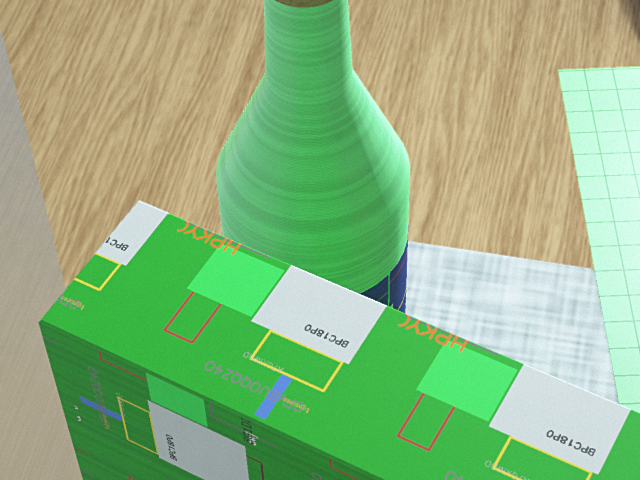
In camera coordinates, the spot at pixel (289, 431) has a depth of 40.1 centimeters.
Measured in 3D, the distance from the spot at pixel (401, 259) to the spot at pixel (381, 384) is 20.7 centimeters.
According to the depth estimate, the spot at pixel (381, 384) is 41.0 centimeters from the camera.
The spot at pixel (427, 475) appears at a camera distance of 39.2 centimeters.
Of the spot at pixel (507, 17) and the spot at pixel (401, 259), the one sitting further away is the spot at pixel (507, 17).
